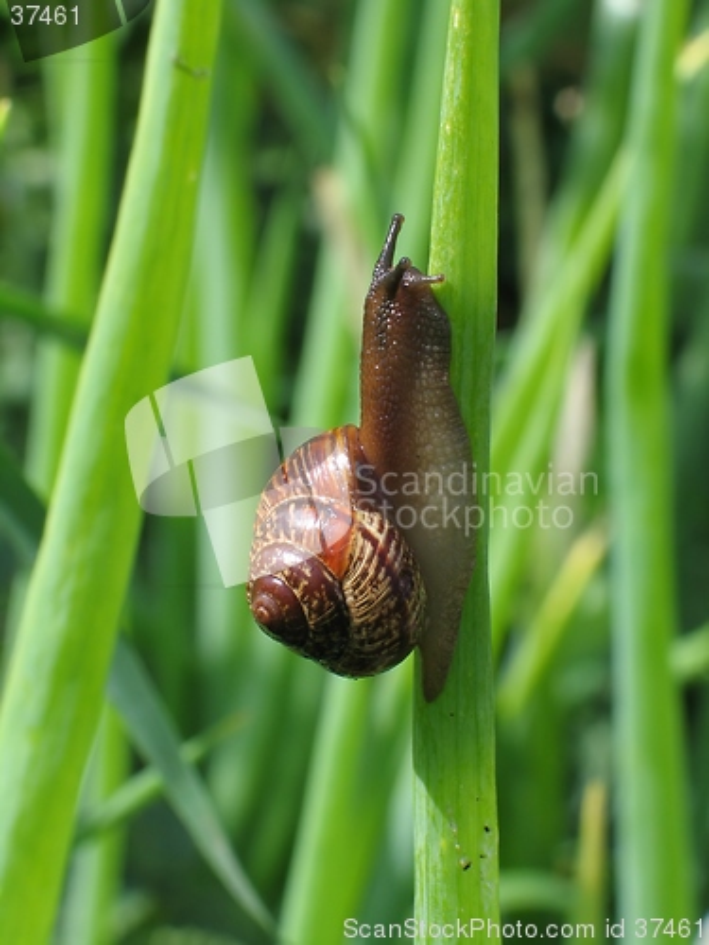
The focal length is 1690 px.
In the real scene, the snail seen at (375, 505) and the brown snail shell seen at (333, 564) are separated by 6 mm, point to point.
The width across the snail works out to 17 mm.
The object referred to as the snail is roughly 39 mm long.
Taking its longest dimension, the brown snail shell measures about 20 mm.
